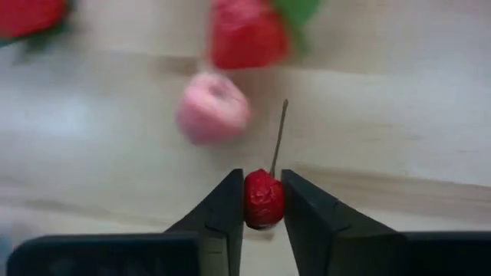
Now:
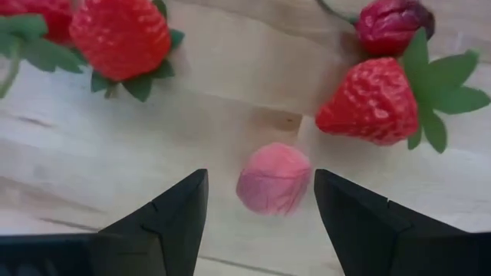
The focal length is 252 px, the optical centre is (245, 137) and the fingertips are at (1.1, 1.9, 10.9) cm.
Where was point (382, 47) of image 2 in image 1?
out of view
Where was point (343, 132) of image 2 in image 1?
[234, 61]
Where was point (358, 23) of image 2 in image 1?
out of view
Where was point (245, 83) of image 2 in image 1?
[142, 34]
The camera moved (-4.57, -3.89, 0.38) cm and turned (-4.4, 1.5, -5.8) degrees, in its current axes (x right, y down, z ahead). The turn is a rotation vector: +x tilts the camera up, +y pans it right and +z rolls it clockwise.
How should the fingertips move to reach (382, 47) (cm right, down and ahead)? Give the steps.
In image 1: out of view, so can't triangulate
Depth by eye ≈ 9.0 cm
Right of the camera = (x - centre x) * depth / focal length = (382 - 245) * 9.0 / 252 = 4.9 cm
Down from the camera = (y - centre y) * depth / focal length = (47 - 137) * 9.0 / 252 = -3.2 cm
From the fingertips = (right, down, depth) - fingertips = (4.9, -3.2, 9.0) - (1.1, 1.9, 10.9) = (3.8, -5.1, -1.9) cm
Between the fingers? no
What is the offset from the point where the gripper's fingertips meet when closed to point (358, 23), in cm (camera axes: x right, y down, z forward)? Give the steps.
In image 1: out of view, so can't triangulate
Depth by eye ≈ 9.2 cm
Right of the camera = (x - centre x) * depth / focal length = (358 - 245) * 9.2 / 252 = 4.1 cm
Down from the camera = (y - centre y) * depth / focal length = (23 - 137) * 9.2 / 252 = -4.2 cm
From the fingertips = (right, down, depth) - fingertips = (4.1, -4.2, 9.2) - (1.1, 1.9, 10.9) = (3.0, -6.1, -1.7) cm
Between the fingers? no
